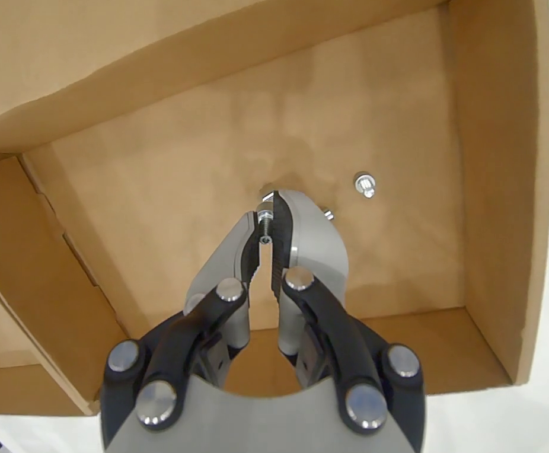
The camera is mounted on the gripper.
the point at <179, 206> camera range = 20.7 centimeters
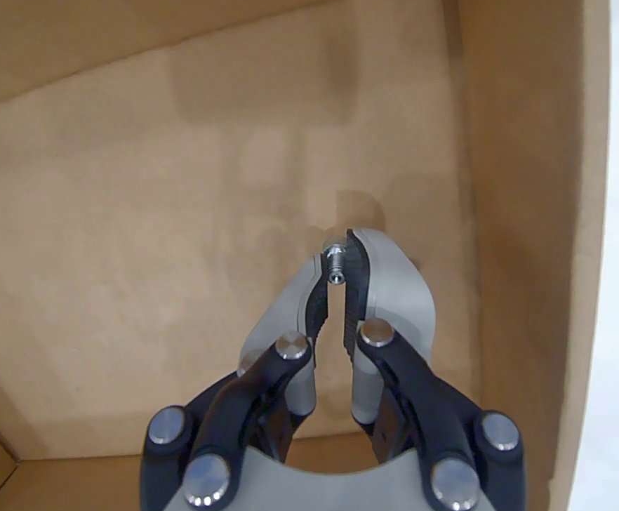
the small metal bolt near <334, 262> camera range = 12.1 centimeters
